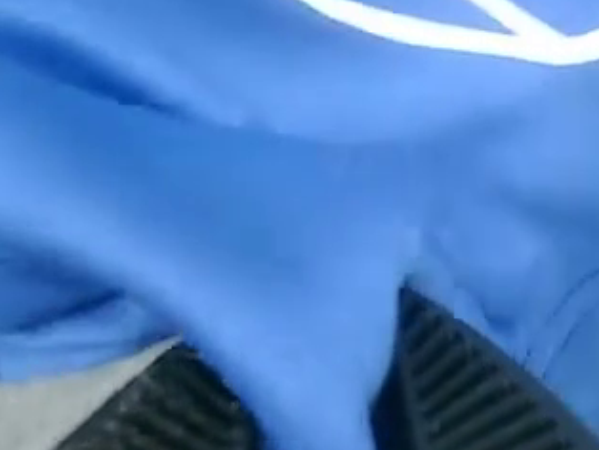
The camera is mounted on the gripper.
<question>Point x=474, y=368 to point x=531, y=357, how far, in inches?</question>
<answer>2.4</answer>
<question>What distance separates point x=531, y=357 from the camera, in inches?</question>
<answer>6.5</answer>
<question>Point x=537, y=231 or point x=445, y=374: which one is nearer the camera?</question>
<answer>point x=445, y=374</answer>
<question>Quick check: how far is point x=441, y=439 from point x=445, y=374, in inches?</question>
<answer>0.5</answer>
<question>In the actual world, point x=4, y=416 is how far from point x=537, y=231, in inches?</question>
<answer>4.1</answer>
